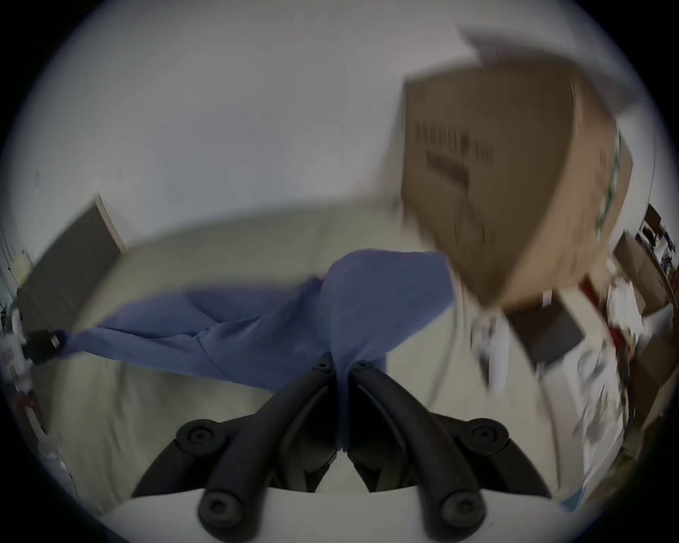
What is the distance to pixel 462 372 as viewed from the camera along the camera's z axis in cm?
23.1

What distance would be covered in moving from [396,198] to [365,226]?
0.743 feet

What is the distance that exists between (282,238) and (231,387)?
36.7 centimetres

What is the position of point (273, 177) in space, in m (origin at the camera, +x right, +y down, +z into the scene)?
(-0.247, -0.352, 0.672)

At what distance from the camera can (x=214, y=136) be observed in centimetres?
51.8

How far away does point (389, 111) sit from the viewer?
538mm

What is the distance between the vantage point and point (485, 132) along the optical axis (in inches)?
9.47

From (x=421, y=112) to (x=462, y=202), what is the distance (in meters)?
0.325

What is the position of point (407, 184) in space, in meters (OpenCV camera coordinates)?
(0.249, -0.320, 0.664)

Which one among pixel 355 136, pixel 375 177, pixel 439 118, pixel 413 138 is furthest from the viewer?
pixel 375 177

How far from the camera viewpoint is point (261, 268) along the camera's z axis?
41.8 centimetres

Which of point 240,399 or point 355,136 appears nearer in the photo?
point 240,399

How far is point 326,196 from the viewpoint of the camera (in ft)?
2.229

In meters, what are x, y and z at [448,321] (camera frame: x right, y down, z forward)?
(0.181, 0.083, 0.296)

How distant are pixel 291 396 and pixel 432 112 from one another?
628 mm

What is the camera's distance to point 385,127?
0.580 meters

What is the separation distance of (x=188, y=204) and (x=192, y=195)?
0.055 metres

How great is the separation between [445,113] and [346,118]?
346 millimetres

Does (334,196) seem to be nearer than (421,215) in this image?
No

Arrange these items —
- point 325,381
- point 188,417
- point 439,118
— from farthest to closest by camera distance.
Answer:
point 439,118 → point 188,417 → point 325,381

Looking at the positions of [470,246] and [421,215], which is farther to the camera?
[421,215]

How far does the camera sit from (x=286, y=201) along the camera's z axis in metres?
0.676

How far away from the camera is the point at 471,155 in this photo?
0.993 ft
